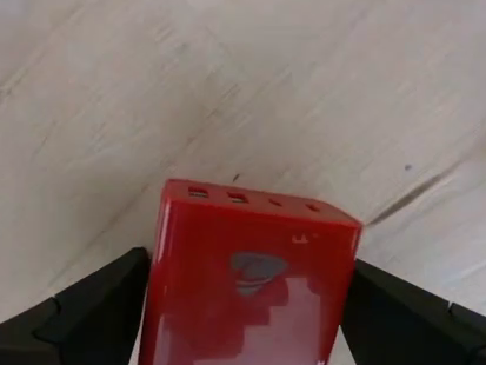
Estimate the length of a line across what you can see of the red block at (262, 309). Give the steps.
Real size ≈ 4.5 cm
Opposite edges: (147, 292), (341, 321)
Apparent size = sqrt((341 - 147)^2 + (321 - 292)^2) = 196 px
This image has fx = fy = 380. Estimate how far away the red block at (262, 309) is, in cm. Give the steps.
Depth = focal length * real size / apparent size = 380 * 4.5 / 196 = 8.7 cm
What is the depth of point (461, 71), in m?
0.10
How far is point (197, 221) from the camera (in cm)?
8.1
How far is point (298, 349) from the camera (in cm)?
8.7
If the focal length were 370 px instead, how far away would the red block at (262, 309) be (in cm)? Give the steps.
Depth = focal length * real size / apparent size = 370 * 4.5 / 196 = 8.5 cm
